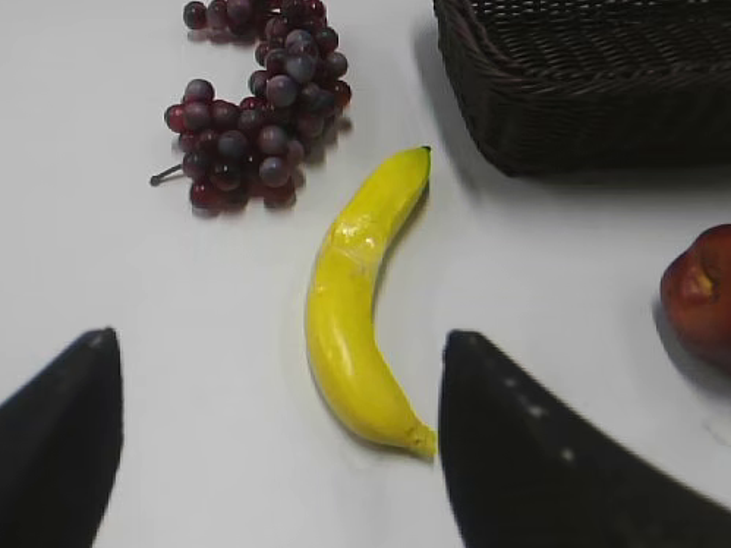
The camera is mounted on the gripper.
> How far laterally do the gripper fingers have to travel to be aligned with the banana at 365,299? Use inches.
right by 1.9
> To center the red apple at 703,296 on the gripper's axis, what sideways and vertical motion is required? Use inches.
right by 8.1 and down by 3.9
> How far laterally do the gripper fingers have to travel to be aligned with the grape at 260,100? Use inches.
left by 0.3
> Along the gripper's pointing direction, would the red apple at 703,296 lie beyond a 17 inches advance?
No
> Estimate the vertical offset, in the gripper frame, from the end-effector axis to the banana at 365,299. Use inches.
down by 4.4
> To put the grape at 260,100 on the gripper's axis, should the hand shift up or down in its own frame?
down
